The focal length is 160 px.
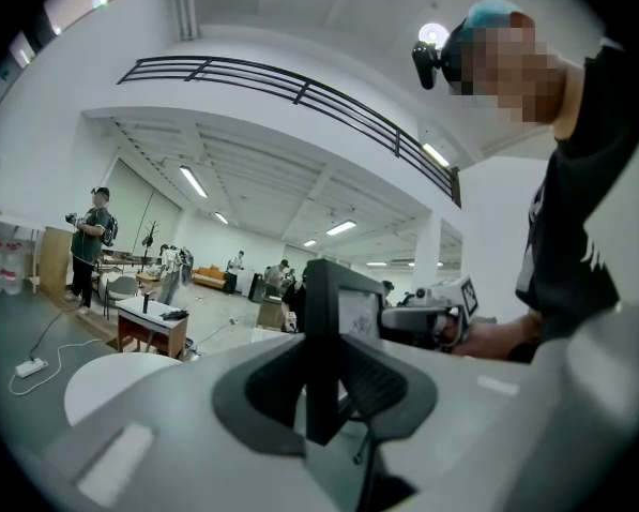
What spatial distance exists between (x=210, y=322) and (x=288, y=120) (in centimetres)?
367.4

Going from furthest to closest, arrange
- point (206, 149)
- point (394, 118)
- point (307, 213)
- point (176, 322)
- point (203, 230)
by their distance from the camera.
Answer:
point (203, 230) → point (307, 213) → point (394, 118) → point (206, 149) → point (176, 322)

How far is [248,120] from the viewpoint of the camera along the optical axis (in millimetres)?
1194

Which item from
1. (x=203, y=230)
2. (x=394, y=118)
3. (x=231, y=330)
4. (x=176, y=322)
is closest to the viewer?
(x=176, y=322)

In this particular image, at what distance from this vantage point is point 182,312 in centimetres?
116.8

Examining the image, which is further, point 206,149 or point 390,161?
point 206,149

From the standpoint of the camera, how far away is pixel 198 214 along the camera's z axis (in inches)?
193.49

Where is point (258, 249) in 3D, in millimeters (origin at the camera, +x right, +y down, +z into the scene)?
(-2147, -245, 5489)

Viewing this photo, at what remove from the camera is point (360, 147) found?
158.9 centimetres

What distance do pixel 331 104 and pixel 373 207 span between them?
1822 millimetres

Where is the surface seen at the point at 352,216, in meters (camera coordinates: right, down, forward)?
(0.741, -0.874, 3.512)

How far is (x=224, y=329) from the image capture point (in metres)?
2.81

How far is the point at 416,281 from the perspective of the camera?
196.7 centimetres

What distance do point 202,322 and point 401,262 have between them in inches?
212.46

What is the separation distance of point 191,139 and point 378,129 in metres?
2.67

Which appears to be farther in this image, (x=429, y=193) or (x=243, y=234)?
(x=243, y=234)

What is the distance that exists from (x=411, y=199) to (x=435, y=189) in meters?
0.63

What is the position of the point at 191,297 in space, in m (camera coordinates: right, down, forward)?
(-3.555, 1.146, 3.731)

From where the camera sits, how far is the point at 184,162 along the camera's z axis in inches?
90.72

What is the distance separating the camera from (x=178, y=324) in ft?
3.57

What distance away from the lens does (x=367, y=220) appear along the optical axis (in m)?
3.47

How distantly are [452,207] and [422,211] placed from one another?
748 millimetres

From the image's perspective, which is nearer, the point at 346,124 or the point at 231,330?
the point at 346,124
